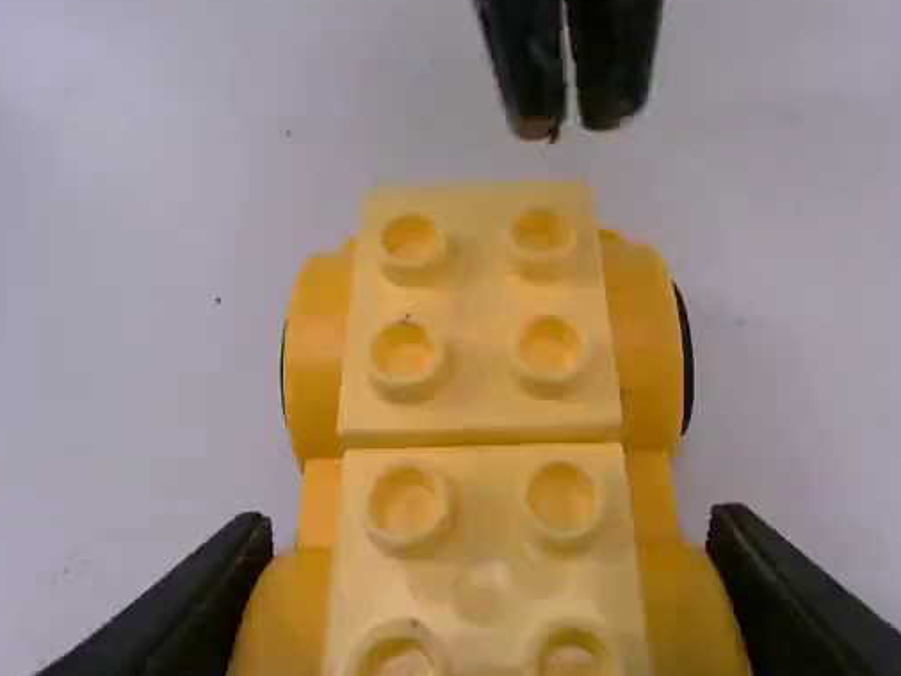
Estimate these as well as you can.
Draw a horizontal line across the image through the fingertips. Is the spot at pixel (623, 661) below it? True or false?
True
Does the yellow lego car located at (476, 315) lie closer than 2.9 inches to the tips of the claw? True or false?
True
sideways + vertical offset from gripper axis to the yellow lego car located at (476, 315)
Left by 0.1 inches / up by 1.2 inches
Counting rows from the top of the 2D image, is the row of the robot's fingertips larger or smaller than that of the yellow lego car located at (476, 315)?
Larger
